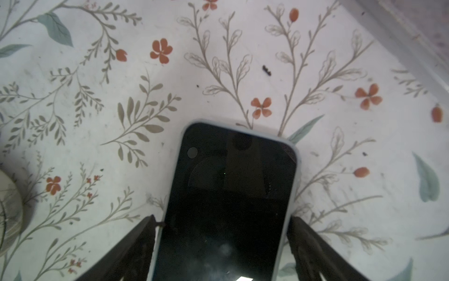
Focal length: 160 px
(1) The phone near column 220, row 240 relative to the end effector axis, up/down, as seen from the wrist camera in centimeters?
Solution: In the tool frame, the up-or-down offset from the tool line to the phone near column 220, row 240 is 1.2 centimeters down.
(2) Relative to the gripper, how far over to the left or right is the phone near column 220, row 240 in centimeters?
Solution: The horizontal offset in the image from the tool tip to the phone near column 220, row 240 is 0.2 centimeters to the left.
